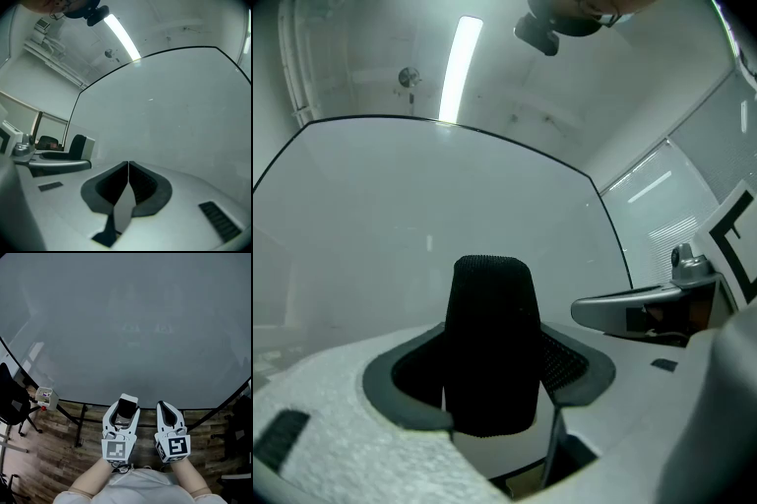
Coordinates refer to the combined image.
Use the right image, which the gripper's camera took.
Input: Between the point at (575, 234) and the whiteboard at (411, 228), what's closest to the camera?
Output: whiteboard at (411, 228)
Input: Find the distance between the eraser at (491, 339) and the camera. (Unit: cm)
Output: 8.4
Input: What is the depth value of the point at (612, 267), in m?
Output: 0.441
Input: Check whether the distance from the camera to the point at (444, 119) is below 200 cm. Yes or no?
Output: yes
